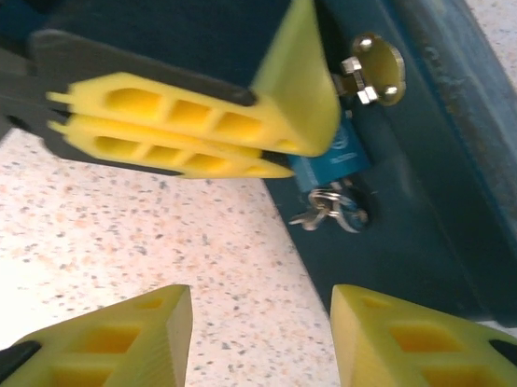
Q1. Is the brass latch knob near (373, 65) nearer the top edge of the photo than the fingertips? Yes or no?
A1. yes

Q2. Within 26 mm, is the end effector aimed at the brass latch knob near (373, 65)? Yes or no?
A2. no

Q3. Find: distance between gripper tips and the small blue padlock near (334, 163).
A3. ~42 mm

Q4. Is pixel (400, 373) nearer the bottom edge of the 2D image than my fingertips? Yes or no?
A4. yes

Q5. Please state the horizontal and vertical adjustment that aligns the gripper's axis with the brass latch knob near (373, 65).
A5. right 31 mm, up 53 mm

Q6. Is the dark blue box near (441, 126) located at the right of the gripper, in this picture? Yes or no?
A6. yes

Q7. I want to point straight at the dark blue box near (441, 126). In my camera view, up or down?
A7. up

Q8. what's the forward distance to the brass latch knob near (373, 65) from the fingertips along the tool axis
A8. ~35 mm

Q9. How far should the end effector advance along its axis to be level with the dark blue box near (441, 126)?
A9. ~19 mm

